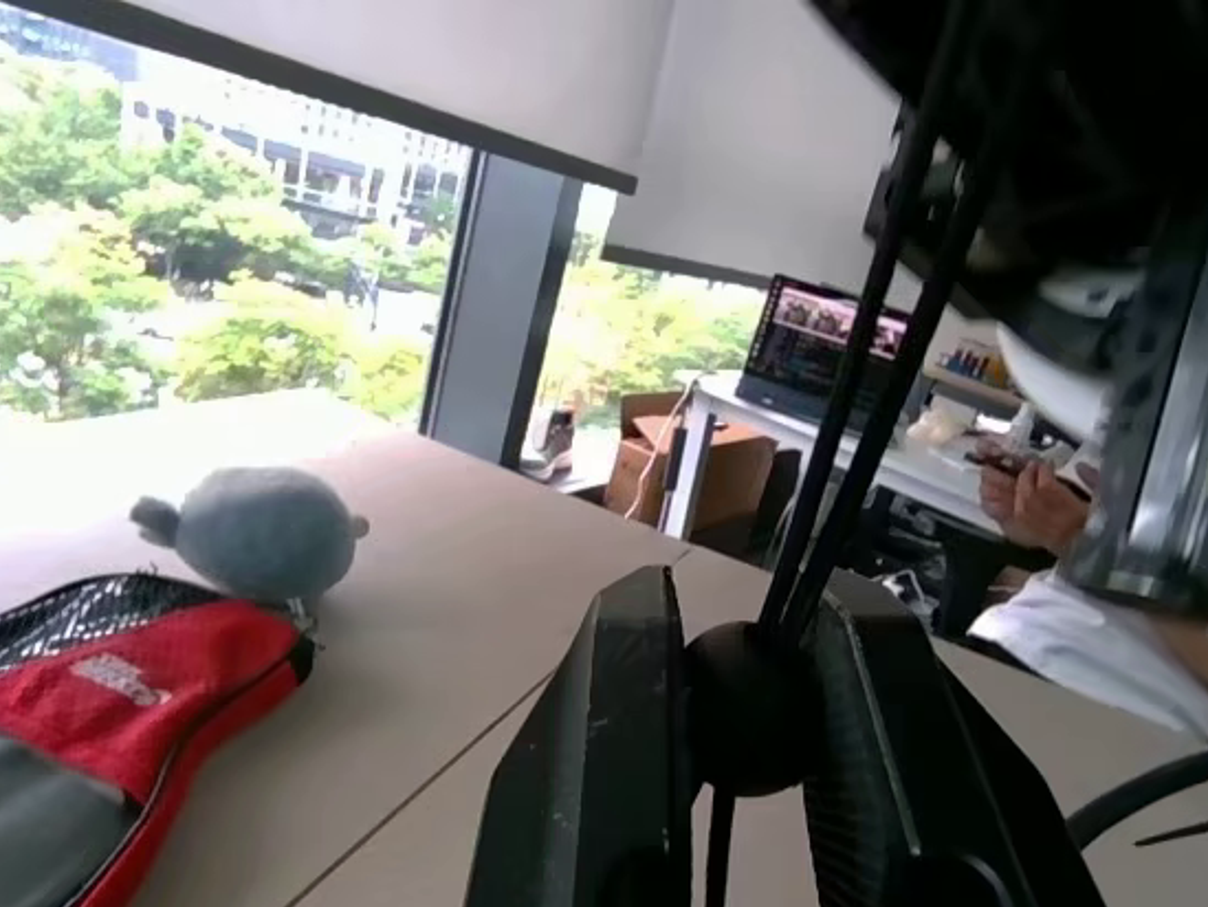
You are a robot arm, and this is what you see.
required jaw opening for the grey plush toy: 8 cm
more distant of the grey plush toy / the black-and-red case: the grey plush toy
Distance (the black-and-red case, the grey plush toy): 14 cm
